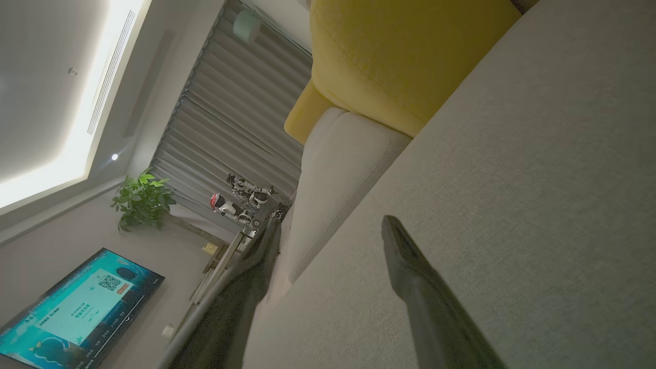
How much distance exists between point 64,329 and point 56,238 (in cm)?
114.4

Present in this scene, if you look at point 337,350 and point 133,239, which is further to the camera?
point 133,239

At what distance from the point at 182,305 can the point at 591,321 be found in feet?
11.05

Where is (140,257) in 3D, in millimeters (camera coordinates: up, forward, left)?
(-623, 2939, 2228)

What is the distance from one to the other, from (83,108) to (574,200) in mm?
3877

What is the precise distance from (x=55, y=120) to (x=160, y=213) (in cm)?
144.4

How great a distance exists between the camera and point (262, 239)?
9.3 centimetres

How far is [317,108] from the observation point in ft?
9.20

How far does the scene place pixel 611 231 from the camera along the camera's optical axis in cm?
14.0

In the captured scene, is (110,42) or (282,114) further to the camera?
(282,114)

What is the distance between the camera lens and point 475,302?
187mm

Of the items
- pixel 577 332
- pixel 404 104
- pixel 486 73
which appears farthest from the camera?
pixel 404 104

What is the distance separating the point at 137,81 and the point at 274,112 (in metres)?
1.71

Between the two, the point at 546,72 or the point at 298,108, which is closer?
the point at 546,72

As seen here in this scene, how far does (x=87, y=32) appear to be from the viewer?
2.17 metres

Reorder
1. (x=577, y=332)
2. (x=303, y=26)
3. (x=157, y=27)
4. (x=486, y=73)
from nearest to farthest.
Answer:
(x=577, y=332), (x=486, y=73), (x=303, y=26), (x=157, y=27)

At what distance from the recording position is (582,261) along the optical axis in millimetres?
145

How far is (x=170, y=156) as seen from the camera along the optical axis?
3850 millimetres

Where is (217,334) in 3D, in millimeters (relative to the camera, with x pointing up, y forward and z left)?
(-31, 60, 27)

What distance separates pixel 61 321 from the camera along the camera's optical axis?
1947 mm

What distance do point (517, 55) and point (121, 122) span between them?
13.643 ft

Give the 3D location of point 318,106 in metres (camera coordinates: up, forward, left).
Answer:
(1.092, 2.791, 0.110)

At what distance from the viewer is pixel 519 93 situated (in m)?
0.26
